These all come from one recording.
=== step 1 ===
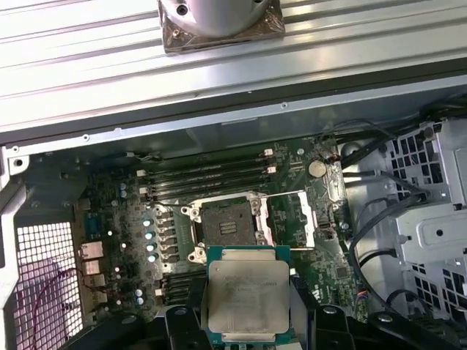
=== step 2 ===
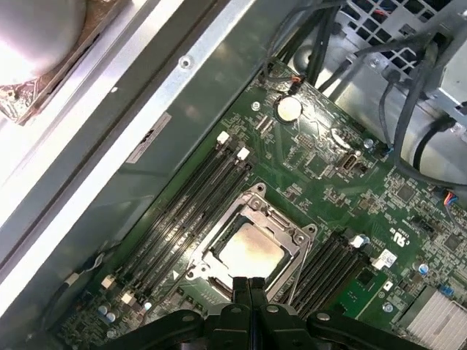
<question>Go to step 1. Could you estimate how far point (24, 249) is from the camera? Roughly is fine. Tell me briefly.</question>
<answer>The depth is 24 cm.</answer>
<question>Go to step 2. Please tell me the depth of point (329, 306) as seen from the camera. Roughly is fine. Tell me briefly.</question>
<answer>24 cm.</answer>
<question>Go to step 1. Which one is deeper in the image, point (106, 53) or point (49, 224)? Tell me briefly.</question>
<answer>Probably point (106, 53).</answer>
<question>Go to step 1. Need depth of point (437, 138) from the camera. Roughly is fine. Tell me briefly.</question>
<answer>27 cm.</answer>
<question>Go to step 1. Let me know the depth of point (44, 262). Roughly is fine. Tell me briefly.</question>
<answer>Roughly 26 cm.</answer>
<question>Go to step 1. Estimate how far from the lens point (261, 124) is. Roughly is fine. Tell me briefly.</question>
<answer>Around 27 cm.</answer>
